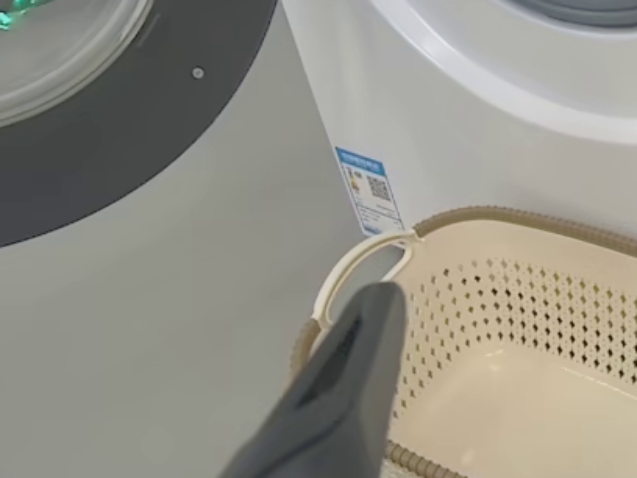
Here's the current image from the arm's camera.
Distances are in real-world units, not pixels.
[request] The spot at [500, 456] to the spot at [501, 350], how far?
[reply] Straight line: 9.7 cm.
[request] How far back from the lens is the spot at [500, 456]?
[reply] That's 57.7 cm.
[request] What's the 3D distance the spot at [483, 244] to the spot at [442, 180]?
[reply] It comes to 7.4 cm.
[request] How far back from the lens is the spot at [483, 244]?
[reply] It's roughly 60.3 cm from the lens.
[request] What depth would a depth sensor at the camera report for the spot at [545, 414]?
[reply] The camera is 59.2 cm from the spot at [545, 414].
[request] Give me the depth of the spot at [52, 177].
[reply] Depth: 54.3 cm.
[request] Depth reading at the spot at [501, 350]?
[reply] Estimated at 64.2 cm.
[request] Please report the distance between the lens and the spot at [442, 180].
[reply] It's about 64.8 cm away.
